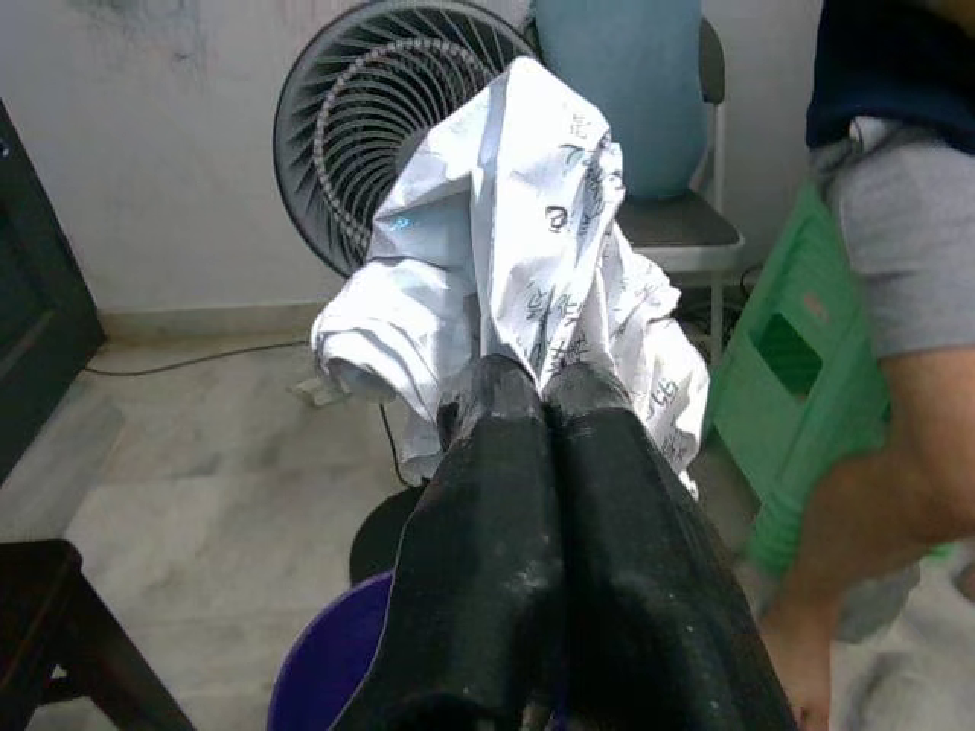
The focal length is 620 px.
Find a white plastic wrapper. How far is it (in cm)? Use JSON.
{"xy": [498, 252], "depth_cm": 10.6}
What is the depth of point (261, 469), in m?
1.113
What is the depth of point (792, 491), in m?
0.864
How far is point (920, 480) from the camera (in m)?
0.557
